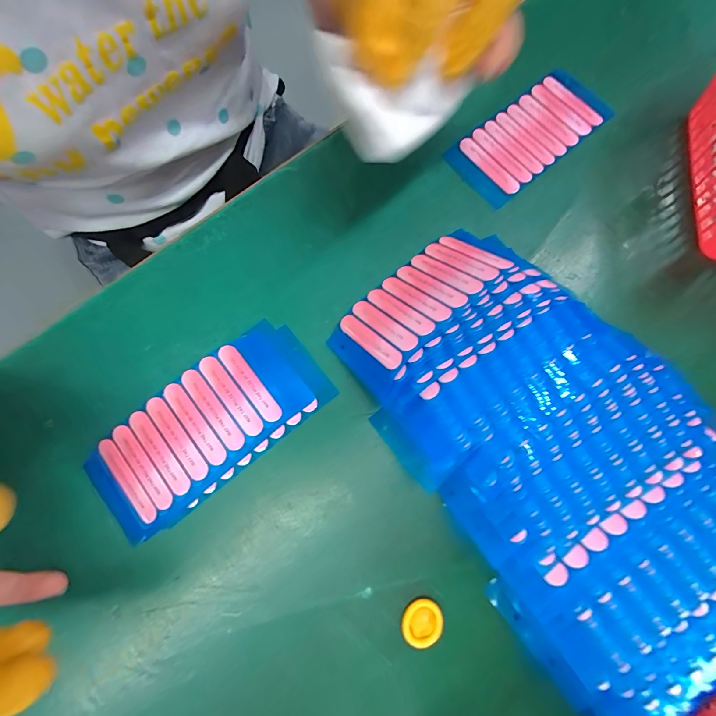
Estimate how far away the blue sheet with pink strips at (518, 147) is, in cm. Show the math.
Edges: (467, 183), (584, 88)
Actual span: about 10.4 cm
Span in the image = sqrt((584 - 467)^2 + (183 - 88)^2) = 151 px
Focal length: about 350 px
Depth = focal length * actual span / span in the image = 350 * 10.4 / 151 = 24.1 cm
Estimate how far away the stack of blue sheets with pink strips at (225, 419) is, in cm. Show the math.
Edges: (107, 507), (306, 348)
Actual span: about 14.0 cm
Span in the image = sqrt((306 - 107)^2 + (507 - 348)^2) = 255 px
Depth = focal length * actual span / span in the image = 350 * 14.0 / 255 = 19.2 cm
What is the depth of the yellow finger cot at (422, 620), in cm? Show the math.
Edges: (422, 597), (422, 649)
Actual span: about 2.7 cm
Span in the image = 649 - 597 = 52 px
Depth = focal length * actual span / span in the image = 350 * 2.7 / 52 = 18.2 cm
